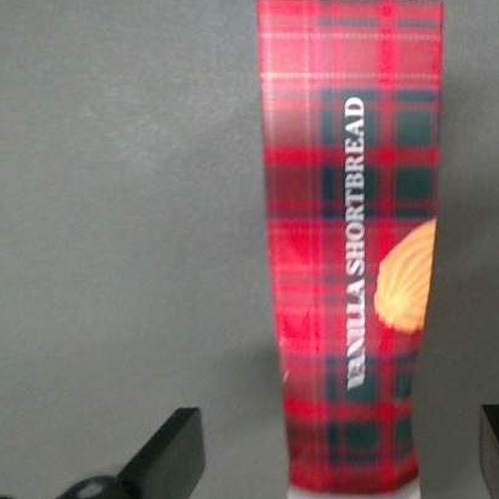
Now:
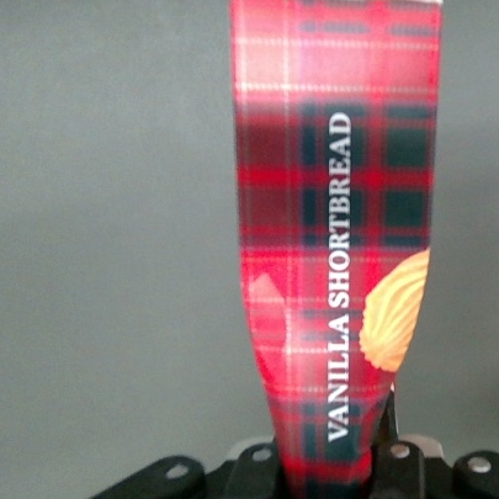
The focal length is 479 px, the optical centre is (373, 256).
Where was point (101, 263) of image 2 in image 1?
[18, 452]
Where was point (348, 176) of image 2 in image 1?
moved
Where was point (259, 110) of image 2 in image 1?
moved
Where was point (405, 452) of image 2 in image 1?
on the gripper
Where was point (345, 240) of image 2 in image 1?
moved
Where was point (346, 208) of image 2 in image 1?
moved
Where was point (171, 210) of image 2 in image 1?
[137, 329]
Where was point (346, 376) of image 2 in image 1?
moved
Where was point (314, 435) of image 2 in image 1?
moved
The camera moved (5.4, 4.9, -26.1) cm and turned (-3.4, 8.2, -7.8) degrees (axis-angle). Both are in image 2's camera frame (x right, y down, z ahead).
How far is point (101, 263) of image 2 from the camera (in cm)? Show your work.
Match in image 1: (18, 452)
Lens distortion: small
Without the rotation = (18, 452) rotated by (3.4, -8.2, 7.8) degrees = (-118, 383)
Parallax in x = -118 - 101 = -219 px
Pixels from centre = -118 - 373 = -491 px
Depth = (focal length * move right - pixels from centre * move ahead) / parallax = (479 * 5.4 - (-491) * (-26.1)) / (-219) = (2586.6 - 12815.1) / (-219) = -10228.5 / (-219) = 46.7 cm
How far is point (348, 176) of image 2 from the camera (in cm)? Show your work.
Match in image 1: it moved, so can't triangulate
Depth by eye: about 9.5 cm
